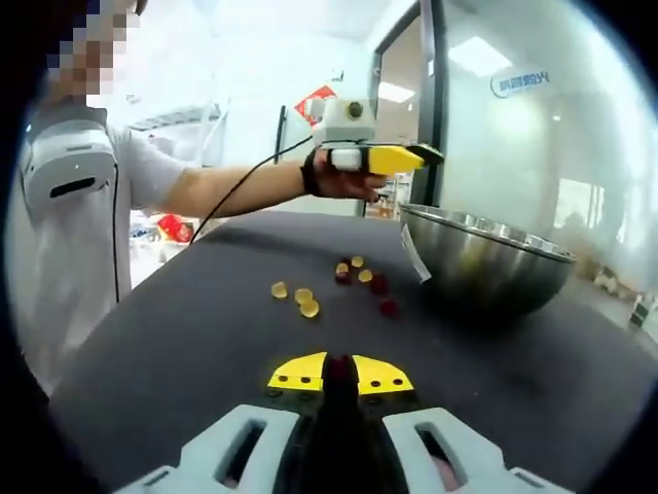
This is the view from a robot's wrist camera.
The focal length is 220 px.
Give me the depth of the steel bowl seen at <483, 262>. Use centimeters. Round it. 12
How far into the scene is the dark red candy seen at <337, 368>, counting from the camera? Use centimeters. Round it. 10
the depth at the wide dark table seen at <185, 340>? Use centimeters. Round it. 11
